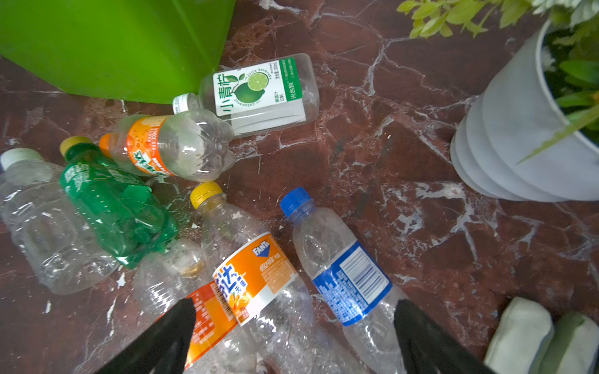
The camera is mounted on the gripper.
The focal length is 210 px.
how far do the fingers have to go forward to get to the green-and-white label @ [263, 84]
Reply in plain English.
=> Around 0.191 m forward.
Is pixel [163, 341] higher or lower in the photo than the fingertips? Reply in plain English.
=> Pixel [163, 341] is lower in the photo.
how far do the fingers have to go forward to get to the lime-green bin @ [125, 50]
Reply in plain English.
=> Around 0.169 m forward.
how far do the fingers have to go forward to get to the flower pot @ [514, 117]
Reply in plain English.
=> Around 0.086 m forward.
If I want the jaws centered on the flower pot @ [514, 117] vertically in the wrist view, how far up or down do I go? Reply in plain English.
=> Shift 0.063 m up to line up.
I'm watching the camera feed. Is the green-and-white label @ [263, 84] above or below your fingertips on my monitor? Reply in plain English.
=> In the picture, the green-and-white label @ [263, 84] is above the fingertips.
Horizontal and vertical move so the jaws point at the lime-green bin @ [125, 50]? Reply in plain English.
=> Shift 0.151 m to the left and 0.108 m up.
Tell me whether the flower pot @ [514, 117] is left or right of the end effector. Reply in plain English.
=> It's right for the flower pot @ [514, 117].
